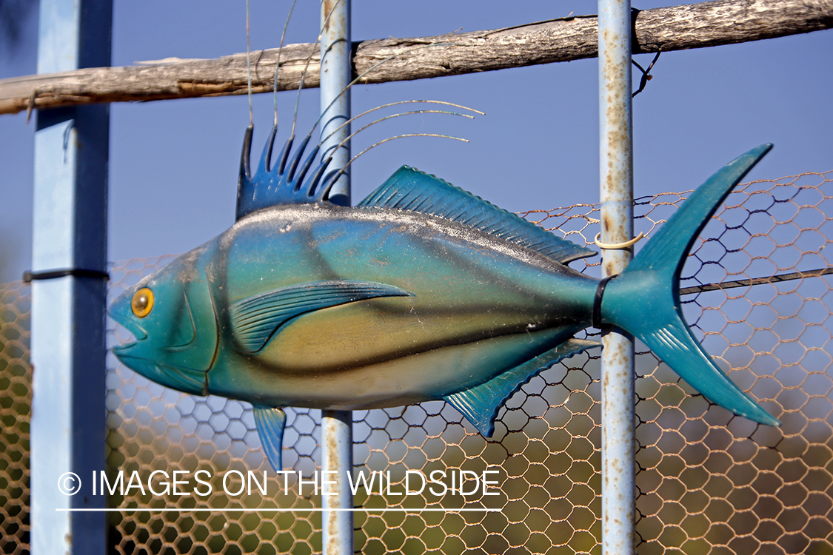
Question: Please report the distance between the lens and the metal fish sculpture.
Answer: roughly 1.142 m

